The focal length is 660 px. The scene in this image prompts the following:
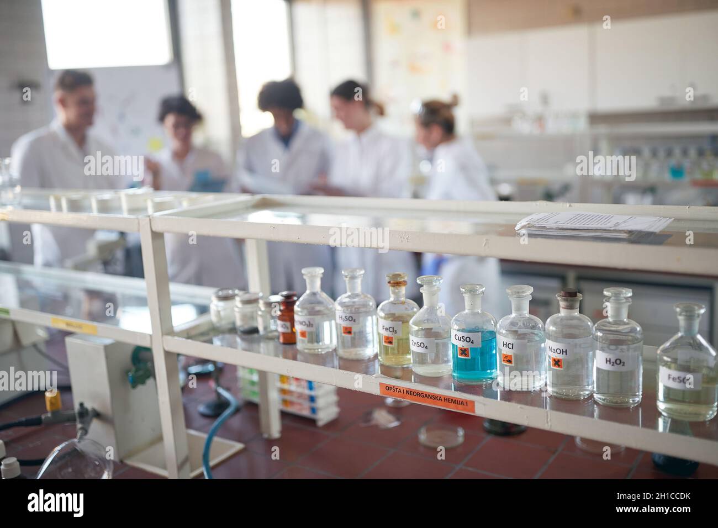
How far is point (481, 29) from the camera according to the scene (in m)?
5.18

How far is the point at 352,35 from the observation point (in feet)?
19.6

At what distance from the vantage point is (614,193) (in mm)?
4230

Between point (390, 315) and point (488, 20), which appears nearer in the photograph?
point (390, 315)

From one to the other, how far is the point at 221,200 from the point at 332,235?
66 centimetres

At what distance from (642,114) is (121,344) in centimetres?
405

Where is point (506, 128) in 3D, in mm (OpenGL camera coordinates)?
(1111, 1020, -4984)

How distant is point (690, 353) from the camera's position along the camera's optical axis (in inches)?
43.4

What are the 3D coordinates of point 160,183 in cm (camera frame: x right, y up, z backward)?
(-104, 42, -346)

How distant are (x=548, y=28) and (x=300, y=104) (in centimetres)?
229

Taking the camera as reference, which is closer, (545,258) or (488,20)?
(545,258)

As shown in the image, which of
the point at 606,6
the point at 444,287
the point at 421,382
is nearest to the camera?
the point at 421,382

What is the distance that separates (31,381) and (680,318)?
7.09ft

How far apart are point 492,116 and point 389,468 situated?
3.78 metres

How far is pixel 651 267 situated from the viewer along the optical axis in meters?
1.01

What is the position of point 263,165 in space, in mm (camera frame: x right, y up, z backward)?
(-521, 539, -3625)

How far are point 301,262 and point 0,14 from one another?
7.79ft

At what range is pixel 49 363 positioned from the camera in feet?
8.29

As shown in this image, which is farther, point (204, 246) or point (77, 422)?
point (204, 246)

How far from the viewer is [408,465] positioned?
1734 millimetres

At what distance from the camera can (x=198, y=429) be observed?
2.05 meters

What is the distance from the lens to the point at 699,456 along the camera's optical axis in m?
1.02
